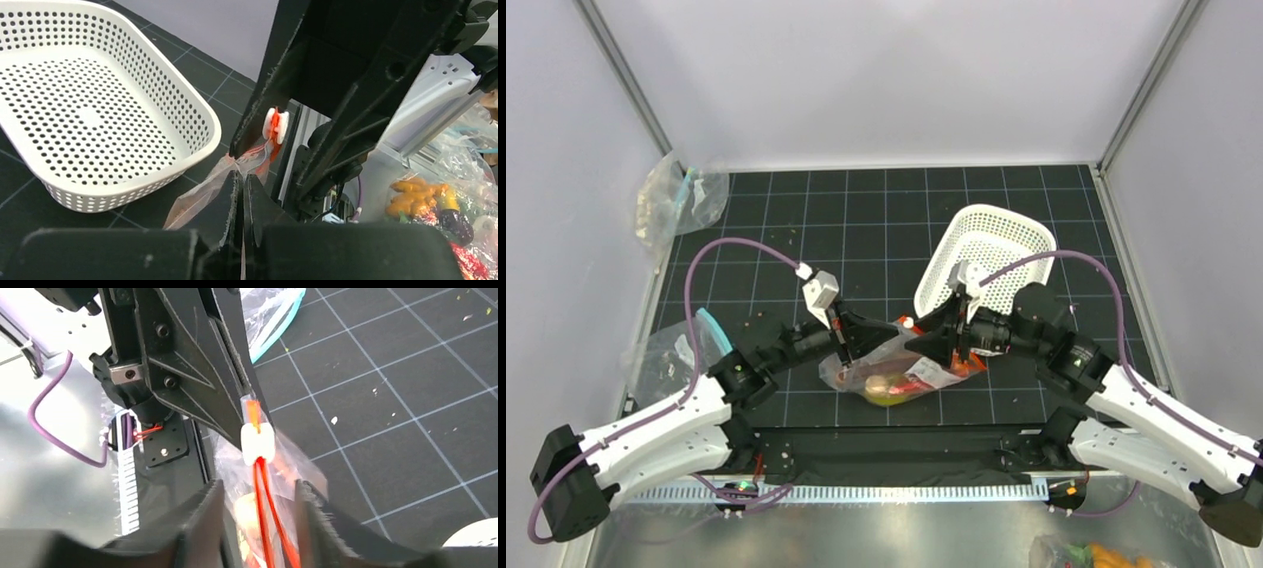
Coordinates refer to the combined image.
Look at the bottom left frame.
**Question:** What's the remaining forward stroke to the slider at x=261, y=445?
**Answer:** 0.010 m

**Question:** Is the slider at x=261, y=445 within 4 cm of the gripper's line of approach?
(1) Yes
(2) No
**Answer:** (1) Yes

